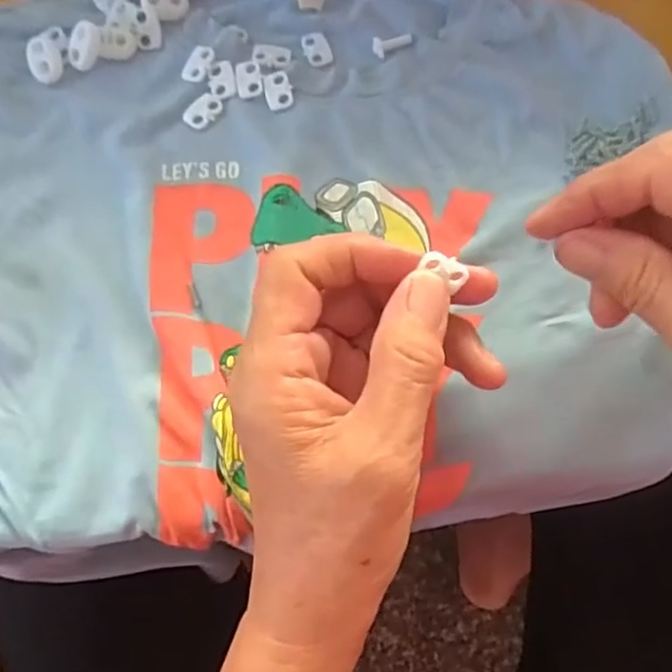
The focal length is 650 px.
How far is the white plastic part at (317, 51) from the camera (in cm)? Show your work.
Endpoints: (311, 32), (322, 66)
Actual size: about 1.7 cm
Size in pixels = sqrt((322 - 311)^2 + (66 - 32)^2) = 36 px
Distance from the camera = focal length * actual size / size in pixels = 650 * 1.7 / 36 = 30.7 cm
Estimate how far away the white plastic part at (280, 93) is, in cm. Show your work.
Endpoints: (278, 70), (278, 110)
Actual size: about 1.9 cm
Size in pixels = 110 - 70 = 40 px
Distance from the camera = focal length * actual size / size in pixels = 650 * 1.9 / 40 = 30.9 cm
